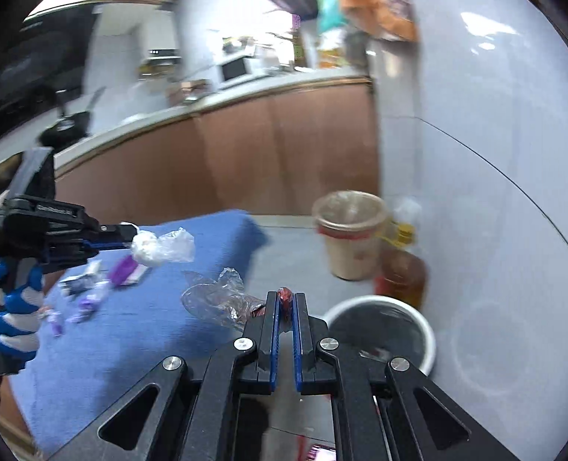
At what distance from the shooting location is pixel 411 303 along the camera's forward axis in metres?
0.59

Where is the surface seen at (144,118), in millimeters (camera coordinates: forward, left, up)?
(793, 615, 502)

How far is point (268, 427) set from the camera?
40.1cm

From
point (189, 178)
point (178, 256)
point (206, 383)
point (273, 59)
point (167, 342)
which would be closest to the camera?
point (206, 383)

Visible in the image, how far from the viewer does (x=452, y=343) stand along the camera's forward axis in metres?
0.29

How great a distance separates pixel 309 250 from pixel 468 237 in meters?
0.85

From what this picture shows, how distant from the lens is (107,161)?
670 millimetres

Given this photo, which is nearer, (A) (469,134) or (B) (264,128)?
(A) (469,134)

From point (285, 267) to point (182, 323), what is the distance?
2.619 feet

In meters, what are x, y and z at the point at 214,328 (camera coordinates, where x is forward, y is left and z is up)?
(0.281, 0.095, -0.132)

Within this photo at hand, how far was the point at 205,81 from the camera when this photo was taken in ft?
4.42

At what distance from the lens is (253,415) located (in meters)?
0.41

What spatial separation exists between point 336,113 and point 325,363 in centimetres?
100.8

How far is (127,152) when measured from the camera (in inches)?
29.65

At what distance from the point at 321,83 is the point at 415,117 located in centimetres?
42.6

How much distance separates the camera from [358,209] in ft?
3.03

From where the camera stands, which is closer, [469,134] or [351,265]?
[469,134]
